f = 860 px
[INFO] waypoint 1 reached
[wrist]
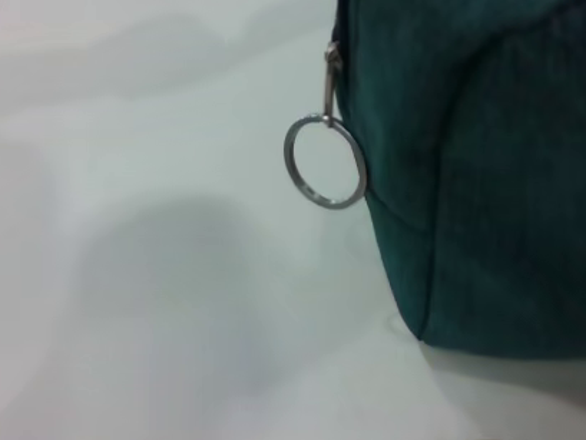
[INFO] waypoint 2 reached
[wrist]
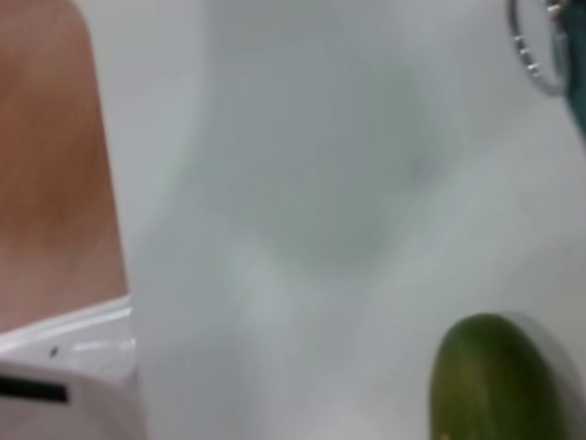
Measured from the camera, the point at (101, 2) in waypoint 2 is 368 mm away.
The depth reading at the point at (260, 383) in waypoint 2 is 307 mm.
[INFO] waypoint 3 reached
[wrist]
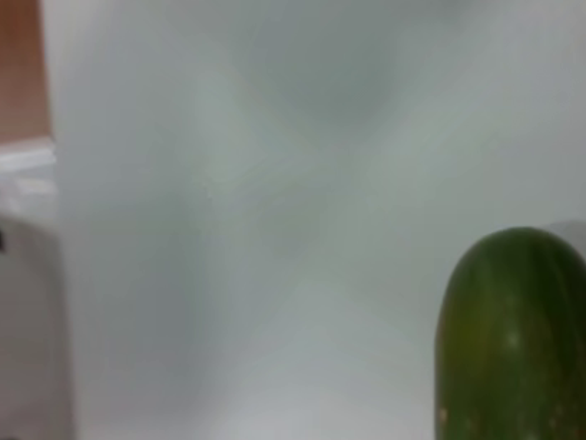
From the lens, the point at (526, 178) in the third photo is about 221 mm away.
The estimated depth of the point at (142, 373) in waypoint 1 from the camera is 327 mm.
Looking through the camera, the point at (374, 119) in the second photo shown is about 319 mm away.
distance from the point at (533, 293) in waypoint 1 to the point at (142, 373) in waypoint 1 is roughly 162 mm
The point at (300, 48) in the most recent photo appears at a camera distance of 237 mm.
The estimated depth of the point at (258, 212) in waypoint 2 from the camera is 323 mm.
